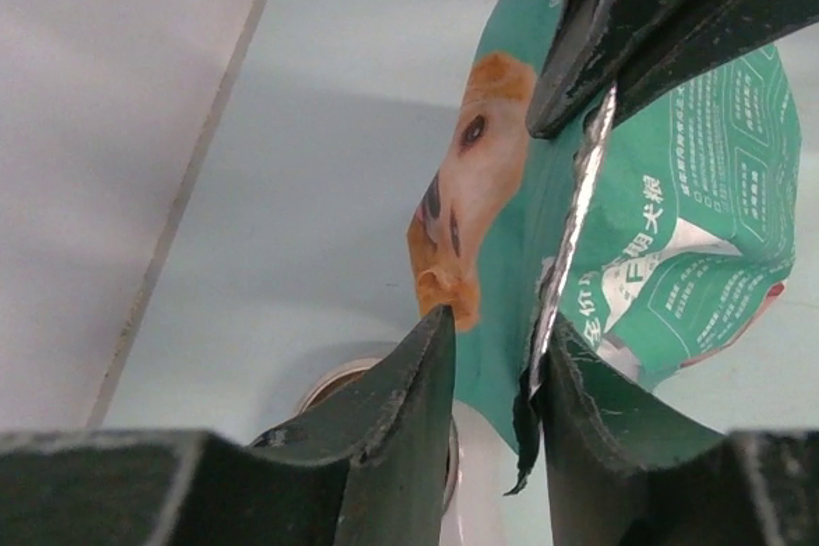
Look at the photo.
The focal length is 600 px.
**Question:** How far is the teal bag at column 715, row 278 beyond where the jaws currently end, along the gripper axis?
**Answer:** approx. 7.3 cm

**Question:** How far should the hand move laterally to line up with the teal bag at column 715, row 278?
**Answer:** 9.6 cm to the right

